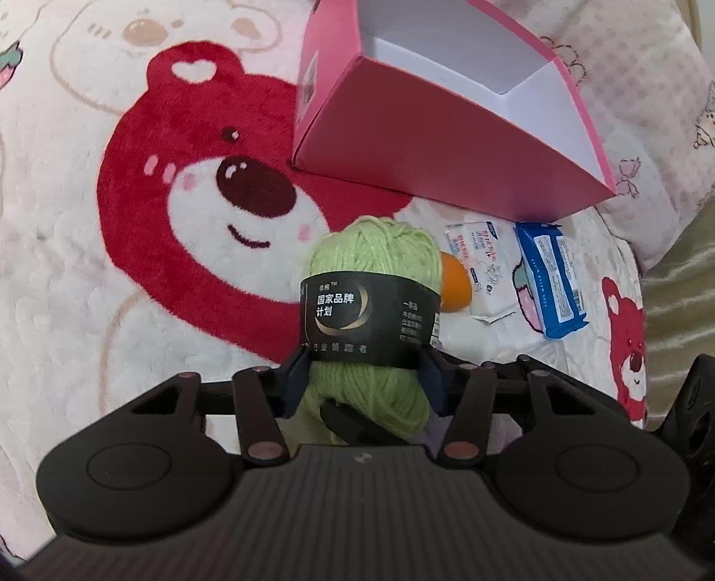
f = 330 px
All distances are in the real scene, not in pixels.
The vector from the spot at pixel column 351, row 283 to the spot at pixel column 455, row 325 has a length of 13.6 cm.
Between the spot at pixel column 455, row 325 and the spot at pixel column 182, row 154, the nearer to the camera turns out to be the spot at pixel column 182, row 154.
When the spot at pixel column 124, row 292 and the spot at pixel column 517, row 110 are compared by distance to the camera, the closer is the spot at pixel column 124, row 292.
The depth of the spot at pixel column 597, row 433 is 5.5 cm.
From the lens, the spot at pixel column 491, row 250 is about 26.2 cm away.
The estimated depth of the spot at pixel column 351, row 283 from the camera is 13.5 cm.
Straight-line distance, the spot at pixel column 517, row 110 to the spot at pixel column 124, row 292: 44.8 cm.
